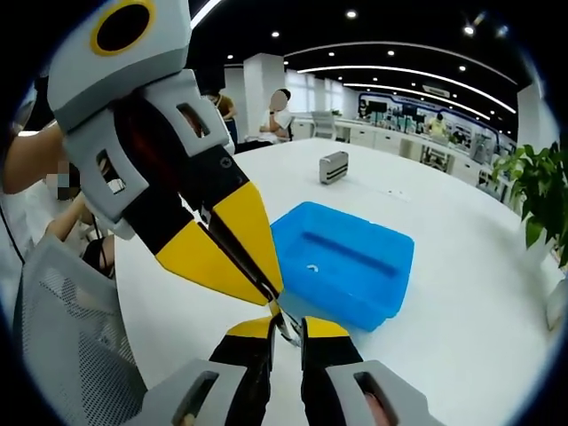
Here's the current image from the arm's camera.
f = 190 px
Let me know the depth of the spot at (304, 105). Roughly 4351 millimeters.
Tell me if the blue container at (346, 267) is farther away than the spot at (265, 122). No.
How much distance separates the camera from the spot at (411, 232)? Roughly 291 millimeters.
Quick one: depth of the spot at (205, 253)? Roughly 63 millimeters.
The spot at (374, 160) vs the spot at (290, 281): is the first one nearer the camera? No.
Please report the distance between the lens and the spot at (265, 74). Roughly 2700 millimeters.
